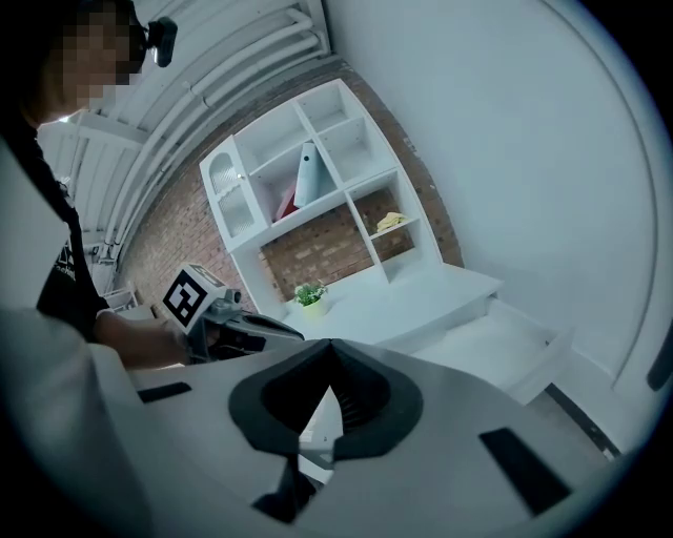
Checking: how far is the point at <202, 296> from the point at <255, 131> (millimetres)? Somewhere around 1084 millimetres.
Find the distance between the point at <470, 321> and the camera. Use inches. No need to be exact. Estimated at 16 inches.
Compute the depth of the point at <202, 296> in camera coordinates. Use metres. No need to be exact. Approximately 0.15 metres.
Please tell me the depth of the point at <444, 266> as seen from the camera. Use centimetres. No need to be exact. I'd estimate 64 centimetres.
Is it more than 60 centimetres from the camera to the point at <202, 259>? Yes
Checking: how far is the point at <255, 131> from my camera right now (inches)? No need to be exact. 29 inches or so.
